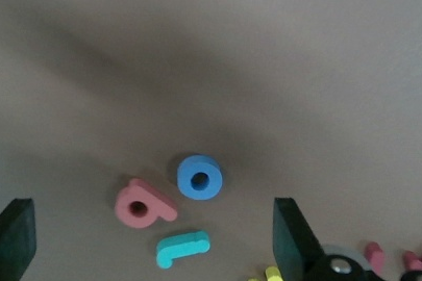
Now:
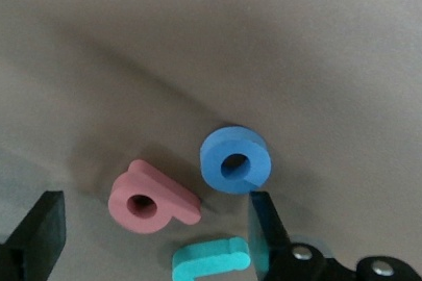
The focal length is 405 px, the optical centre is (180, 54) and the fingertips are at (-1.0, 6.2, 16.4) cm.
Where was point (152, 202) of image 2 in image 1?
[144, 206]
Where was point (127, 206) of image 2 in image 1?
[127, 209]
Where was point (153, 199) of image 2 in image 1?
[145, 204]
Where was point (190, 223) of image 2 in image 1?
[170, 220]
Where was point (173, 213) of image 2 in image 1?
[159, 214]
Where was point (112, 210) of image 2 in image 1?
[116, 212]
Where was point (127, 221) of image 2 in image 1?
[127, 219]
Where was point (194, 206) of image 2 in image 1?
[173, 209]
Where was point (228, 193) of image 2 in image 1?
[196, 199]
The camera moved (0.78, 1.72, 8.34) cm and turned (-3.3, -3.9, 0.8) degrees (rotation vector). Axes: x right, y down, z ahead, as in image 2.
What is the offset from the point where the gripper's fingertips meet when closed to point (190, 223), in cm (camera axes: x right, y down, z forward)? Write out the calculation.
In image 1: (170, 220)
Lens distortion: small
Without the rotation = (170, 220) rotated by (3.3, 3.9, -0.8) degrees = (200, 193)
Shift in y = 193 - 223 = -30 px
Pixels from centre = 193 - 54 = 139 px
Depth = (focal length * move down - pixels from centre * move ahead) / shift = (405 * 1.72 - 139 * 8.34) / (-30) = (696.6 - 1159.26) / (-30) = -462.66 / (-30) = 15.4 cm
Right of the camera = (x - centre x) * depth / focal length = (190 - 180) * 15.4 / 405 = 0.4 cm
Down from the camera = (y - centre y) * depth / focal length = (223 - 54) * 15.4 / 405 = 6.4 cm
Offset = (right, down, depth) - fingertips = (0.4, 6.4, 15.4) - (-1.0, 6.2, 16.4) = (1.4, 0.2, -1.0) cm
Between the fingers? yes
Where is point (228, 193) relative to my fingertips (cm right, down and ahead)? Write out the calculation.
In image 1: (196, 199)
Lens distortion: small
Without the rotation = (196, 199) rotated by (3.3, 3.9, -0.8) degrees = (225, 173)
Shift in y = 173 - 193 = -20 px
Pixels from centre = 173 - 54 = 119 px
Depth = (focal length * move down - pixels from centre * move ahead) / shift = (405 * 1.72 - 119 * 8.34) / (-20) = (696.6 - 992.46) / (-20) = -295.86 / (-20) = 14.8 cm
Right of the camera = (x - centre x) * depth / focal length = (228 - 180) * 14.8 / 405 = 1.8 cm
Down from the camera = (y - centre y) * depth / focal length = (193 - 54) * 14.8 / 405 = 5.1 cm
Offset = (right, down, depth) - fingertips = (1.8, 5.1, 14.8) - (-1.0, 6.2, 16.4) = (2.8, -1.1, -1.6) cm
Between the fingers? maybe
